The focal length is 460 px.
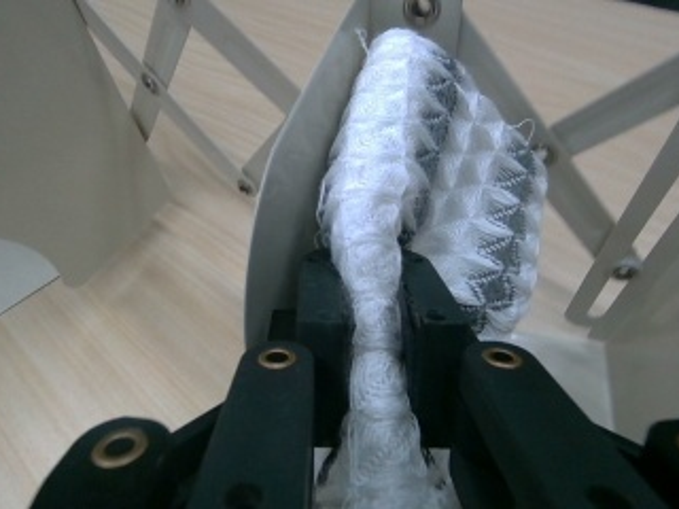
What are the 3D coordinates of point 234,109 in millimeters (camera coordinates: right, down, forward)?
(-80, -111, 349)

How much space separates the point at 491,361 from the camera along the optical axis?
0.230 ft

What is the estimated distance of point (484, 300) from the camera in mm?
113

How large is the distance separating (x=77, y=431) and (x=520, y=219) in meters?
0.213

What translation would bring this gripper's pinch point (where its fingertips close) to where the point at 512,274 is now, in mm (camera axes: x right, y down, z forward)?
(38, -1, 2)

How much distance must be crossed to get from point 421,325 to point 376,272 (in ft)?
0.055

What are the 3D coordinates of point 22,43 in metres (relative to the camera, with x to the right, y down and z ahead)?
(-0.118, -0.079, 0.165)

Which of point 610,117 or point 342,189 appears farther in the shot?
point 610,117

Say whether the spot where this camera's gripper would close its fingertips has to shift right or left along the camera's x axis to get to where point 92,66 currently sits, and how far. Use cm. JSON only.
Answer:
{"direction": "left", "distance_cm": 11.0}

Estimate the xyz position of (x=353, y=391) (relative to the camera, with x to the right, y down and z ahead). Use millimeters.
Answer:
(2, 24, 80)

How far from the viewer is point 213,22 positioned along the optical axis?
0.470 ft

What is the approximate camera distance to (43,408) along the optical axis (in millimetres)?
218

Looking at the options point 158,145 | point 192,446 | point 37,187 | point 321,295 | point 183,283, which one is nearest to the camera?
point 192,446

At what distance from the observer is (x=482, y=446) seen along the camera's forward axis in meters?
0.066

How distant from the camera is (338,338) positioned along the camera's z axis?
0.077m

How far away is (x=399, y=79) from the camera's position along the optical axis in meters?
0.095

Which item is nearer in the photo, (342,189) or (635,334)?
(342,189)

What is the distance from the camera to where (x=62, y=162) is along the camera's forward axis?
0.200m

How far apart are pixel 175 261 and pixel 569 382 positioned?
0.213 m

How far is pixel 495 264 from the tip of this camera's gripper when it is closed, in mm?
34

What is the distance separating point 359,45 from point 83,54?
0.484ft

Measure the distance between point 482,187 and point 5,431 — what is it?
0.241 meters

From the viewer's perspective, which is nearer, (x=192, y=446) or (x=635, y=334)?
(x=192, y=446)

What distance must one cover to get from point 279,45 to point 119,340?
0.286 m

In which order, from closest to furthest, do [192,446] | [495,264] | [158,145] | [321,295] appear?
[192,446] → [321,295] → [495,264] → [158,145]

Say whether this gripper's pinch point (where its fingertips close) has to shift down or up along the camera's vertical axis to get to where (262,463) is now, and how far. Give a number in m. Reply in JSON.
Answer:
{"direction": "down", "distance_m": 0.017}

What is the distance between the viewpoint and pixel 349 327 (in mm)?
82
